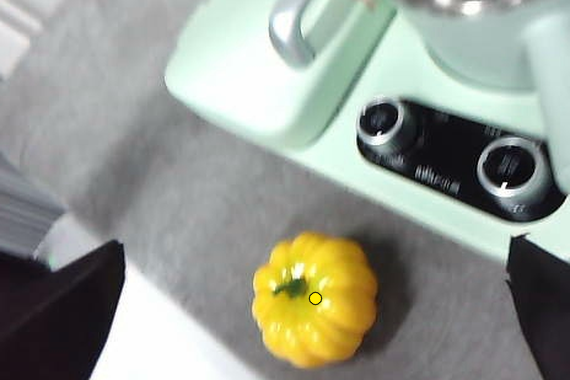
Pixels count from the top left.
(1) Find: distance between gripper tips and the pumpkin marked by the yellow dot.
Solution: Looks like 0.227 meters.
